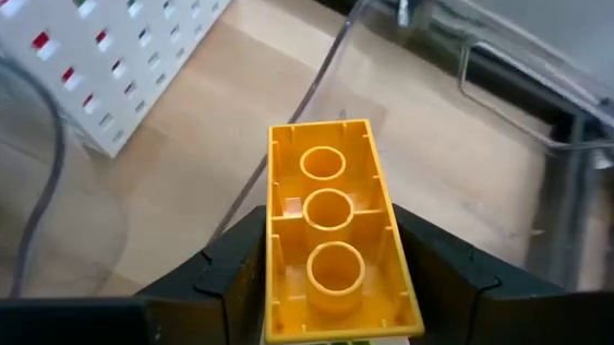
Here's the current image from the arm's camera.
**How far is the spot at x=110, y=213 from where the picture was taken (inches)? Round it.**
~7 inches

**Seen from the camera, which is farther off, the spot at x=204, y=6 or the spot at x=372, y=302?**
the spot at x=204, y=6

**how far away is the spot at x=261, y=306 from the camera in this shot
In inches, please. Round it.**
~4 inches

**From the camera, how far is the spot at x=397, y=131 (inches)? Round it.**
~9 inches

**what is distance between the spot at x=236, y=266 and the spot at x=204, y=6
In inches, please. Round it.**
~7 inches

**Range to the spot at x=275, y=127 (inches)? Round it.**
~4 inches

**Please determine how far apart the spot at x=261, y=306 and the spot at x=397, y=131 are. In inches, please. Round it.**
~7 inches

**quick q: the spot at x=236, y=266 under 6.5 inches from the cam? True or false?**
true

